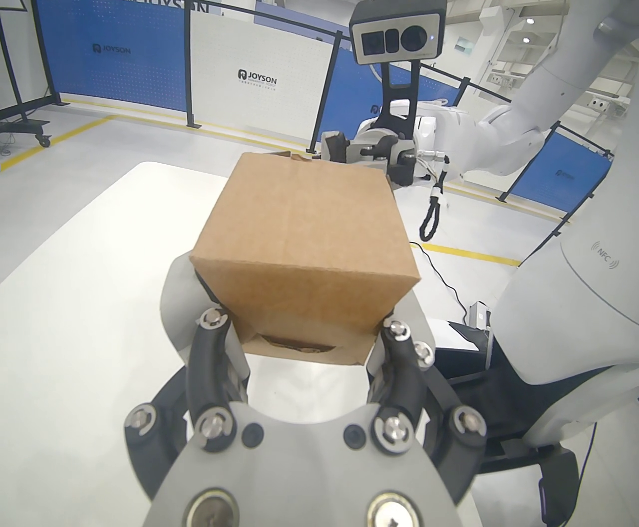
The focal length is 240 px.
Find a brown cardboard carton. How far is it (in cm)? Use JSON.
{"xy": [302, 246], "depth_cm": 8.4}
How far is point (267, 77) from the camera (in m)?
2.381
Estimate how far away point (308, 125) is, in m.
2.718
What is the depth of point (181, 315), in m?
0.093
